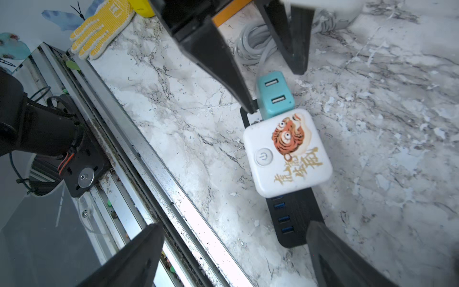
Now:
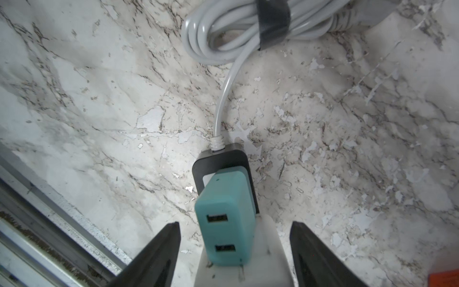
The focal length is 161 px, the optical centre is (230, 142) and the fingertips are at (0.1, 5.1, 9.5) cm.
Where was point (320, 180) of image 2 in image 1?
[346, 125]
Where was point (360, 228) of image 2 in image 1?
[408, 168]
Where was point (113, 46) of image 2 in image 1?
[198, 66]
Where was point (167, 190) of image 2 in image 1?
[222, 143]
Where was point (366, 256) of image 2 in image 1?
[431, 202]
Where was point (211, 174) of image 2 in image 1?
[252, 112]
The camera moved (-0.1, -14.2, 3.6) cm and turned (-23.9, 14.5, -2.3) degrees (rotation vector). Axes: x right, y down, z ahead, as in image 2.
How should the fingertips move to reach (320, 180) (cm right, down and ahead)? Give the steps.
Match in image 1: (346, 125)
Lens distortion: small
Corrected for the turn = (346, 125) rotated by (23.9, -14.5, 2.3) degrees = (304, 61)
Parallax in y = 61 - 180 = -119 px
Pixels from centre = 61 - 142 = -81 px
Depth = (focal length · move down - pixels from centre · move ahead) / parallax = (161 · (-14.2) - (-81) · 3.6) / (-119) = (-2286.2 - (-291.6)) / (-119) = -1994.6 / (-119) = 16.8 cm
Right of the camera ≈ 9.4 cm
Down from the camera ≈ 3.7 cm
From the fingertips = (right, down, depth) - fingertips = (9.4, 3.7, 16.8) - (0.1, 5.1, 9.5) = (9.3, -1.4, 7.3) cm
Between the fingers? no
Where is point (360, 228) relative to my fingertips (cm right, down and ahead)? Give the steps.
Match in image 1: (408, 168)
Lens distortion: small
Corrected for the turn = (408, 168) rotated by (23.9, -14.5, 2.3) degrees = (338, 106)
Parallax in y = 106 - 228 = -122 px
Pixels from centre = 106 - 142 = -36 px
Depth = (focal length · move down - pixels from centre · move ahead) / parallax = (161 · (-14.2) - (-36) · 3.6) / (-122) = (-2286.2 - (-129.6)) / (-122) = -2156.6 / (-122) = 17.7 cm
Right of the camera ≈ 14.4 cm
Down from the camera ≈ 8.9 cm
From the fingertips = (right, down, depth) - fingertips = (14.4, 8.9, 17.7) - (0.1, 5.1, 9.5) = (14.3, 3.8, 8.2) cm
Between the fingers? no
